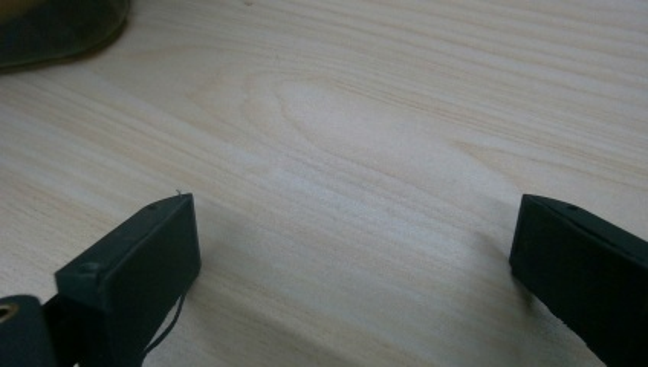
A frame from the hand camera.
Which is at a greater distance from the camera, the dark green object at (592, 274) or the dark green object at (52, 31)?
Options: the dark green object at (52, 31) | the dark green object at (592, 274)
the dark green object at (52, 31)
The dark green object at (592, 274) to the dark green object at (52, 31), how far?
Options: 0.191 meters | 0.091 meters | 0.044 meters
0.191 meters
